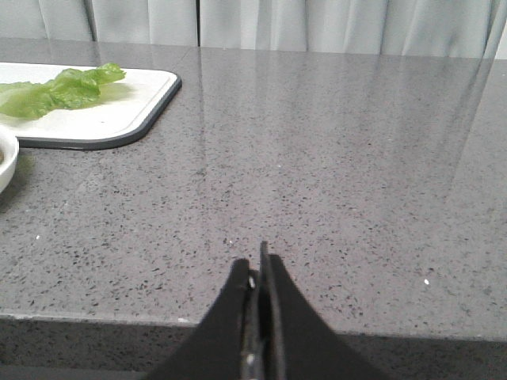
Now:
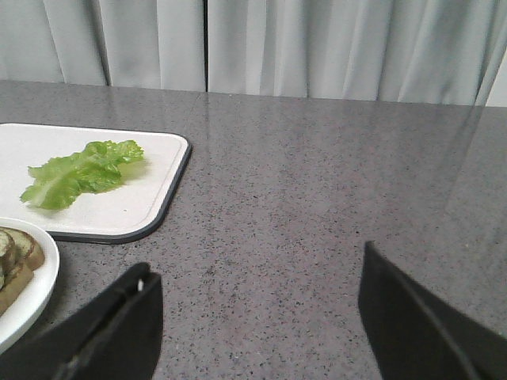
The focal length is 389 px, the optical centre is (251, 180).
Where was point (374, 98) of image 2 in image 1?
[377, 52]
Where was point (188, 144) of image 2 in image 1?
[178, 77]
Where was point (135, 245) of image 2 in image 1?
[112, 151]
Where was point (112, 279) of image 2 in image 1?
[83, 177]
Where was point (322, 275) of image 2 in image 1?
[332, 177]
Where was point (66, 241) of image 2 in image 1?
[32, 148]
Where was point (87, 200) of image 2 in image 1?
[60, 115]
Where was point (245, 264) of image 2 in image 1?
[241, 168]
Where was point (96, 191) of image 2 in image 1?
[70, 108]
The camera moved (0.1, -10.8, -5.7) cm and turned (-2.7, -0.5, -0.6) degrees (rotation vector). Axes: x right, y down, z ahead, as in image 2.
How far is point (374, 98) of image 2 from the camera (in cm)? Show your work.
In image 1: (377, 52)
Lens distortion: small
Without the rotation = (377, 52) rotated by (2.7, 0.5, 0.6) degrees = (384, 32)
Shift in y = 32 - 98 = -66 px
Pixels from centre = 32 - 180 = -148 px
Depth = (focal length · move down - pixels from centre · move ahead) / shift = (389 · (-10.8) - (-148) · (-5.7)) / (-66) = (-4201.2 - 843.6) / (-66) = -5044.8 / (-66) = 76.4 cm
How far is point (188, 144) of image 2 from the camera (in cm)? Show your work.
In image 1: (178, 77)
Lens distortion: small
Without the rotation = (178, 77) rotated by (2.7, 0.5, 0.6) degrees = (182, 57)
Shift in y = 57 - 144 = -87 px
Pixels from centre = 57 - 180 = -123 px
Depth = (focal length · move down - pixels from centre · move ahead) / shift = (389 · (-10.8) - (-123) · (-5.7)) / (-87) = (-4201.2 - 701.1) / (-87) = -4902.3 / (-87) = 56.3 cm
